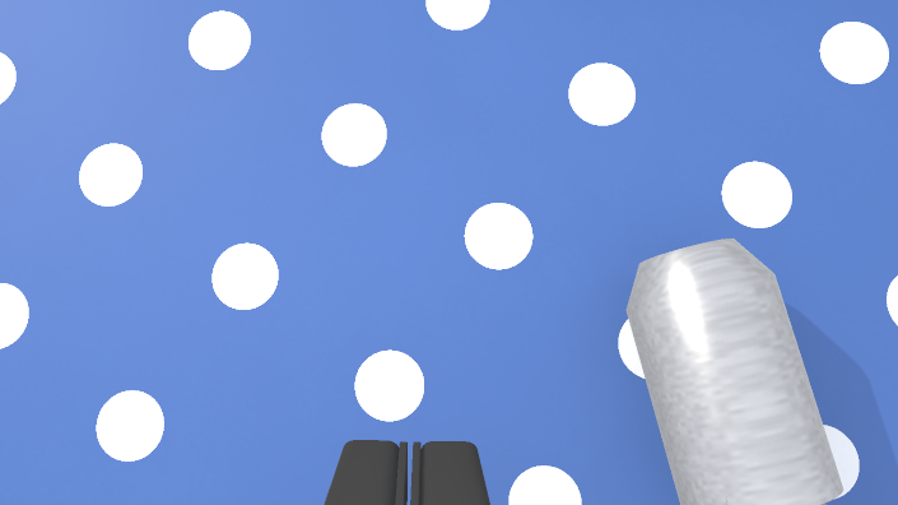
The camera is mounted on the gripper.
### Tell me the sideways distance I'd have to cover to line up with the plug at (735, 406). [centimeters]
4.7 cm to the right

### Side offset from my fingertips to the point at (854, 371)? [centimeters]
7.7 cm to the right

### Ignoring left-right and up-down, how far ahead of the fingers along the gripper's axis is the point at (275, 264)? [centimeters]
roughly 3.4 cm

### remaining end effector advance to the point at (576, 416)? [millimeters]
roughly 16 mm

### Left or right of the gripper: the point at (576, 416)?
right

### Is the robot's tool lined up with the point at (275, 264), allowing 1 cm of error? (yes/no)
no

